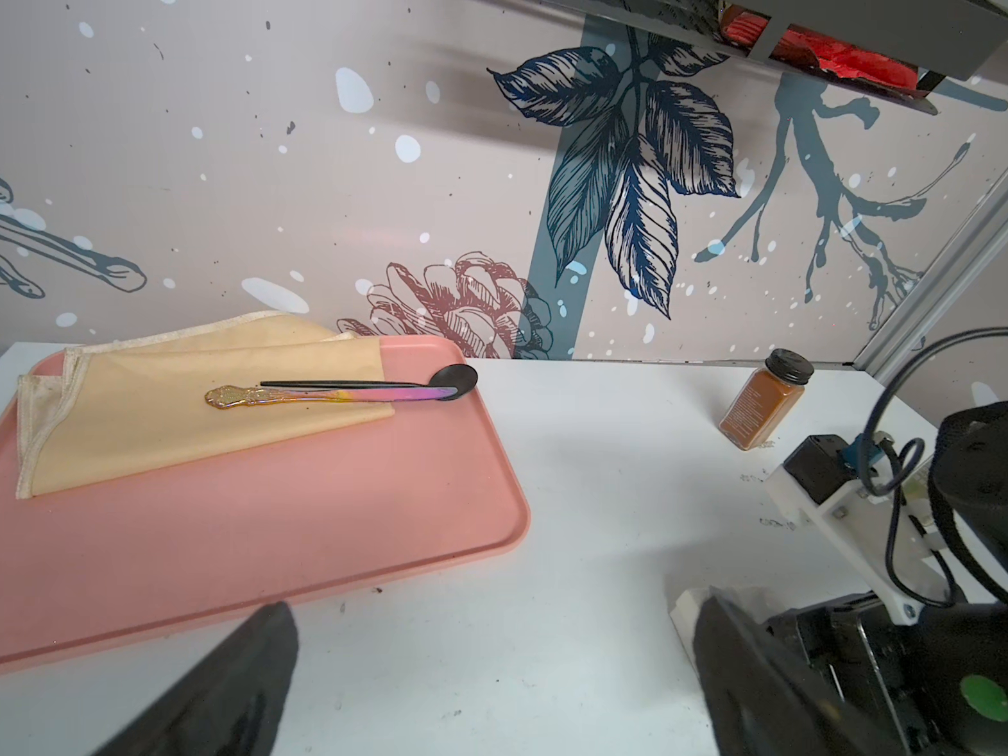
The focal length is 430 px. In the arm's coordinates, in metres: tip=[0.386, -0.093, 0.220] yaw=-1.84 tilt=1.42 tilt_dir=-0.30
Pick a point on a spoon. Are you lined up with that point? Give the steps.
Spoon: pixel (348, 393)
Spot straight below the gripper: below the picture
Error right in the picture ≈ -0.107 m
Error up in the picture ≈ 0.287 m
Picture right, in the arm's axes = (cos(yaw), sin(yaw)) = (cos(-1.84), sin(-1.84)) = (-0.266, -0.964)
Picture up, in the arm's axes = (-sin(yaw), cos(yaw)) = (0.964, -0.266)
Move = error right × picture right + error up × picture up = -0.107 × (-0.266, -0.964) + 0.287 × (0.964, -0.266) = (0.305, 0.027) m
Target = tip + move = (0.386, -0.093) + (0.305, 0.027) = (0.691, -0.066) m
Length of the move = √(0.305² + 0.027²) = 0.306 m
Lined up (within 0.02 m)? 0.306 ≥ 0.02, so no
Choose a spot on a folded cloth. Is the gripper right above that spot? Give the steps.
Folded cloth: pixel (181, 412)
Spot straight below the gripper: below the picture
Error right in the picture ≈ -0.231 m
Error up in the picture ≈ 0.232 m
Picture right, in the arm's axes = (cos(yaw), sin(yaw)) = (cos(-1.84), sin(-1.84)) = (-0.266, -0.964)
Picture up, in the arm's axes = (-sin(yaw), cos(yaw)) = (0.964, -0.266)
Move = error right × picture right + error up × picture up = -0.231 × (-0.266, -0.964) + 0.232 × (0.964, -0.266) = (0.285, 0.161) m
Target = tip + move = (0.386, -0.093) + (0.285, 0.161) = (0.671, 0.068) m
Length of the move = √(0.285² + 0.161²) = 0.327 m
Lined up (within 0.02 m)? 0.327 ≥ 0.02, so no
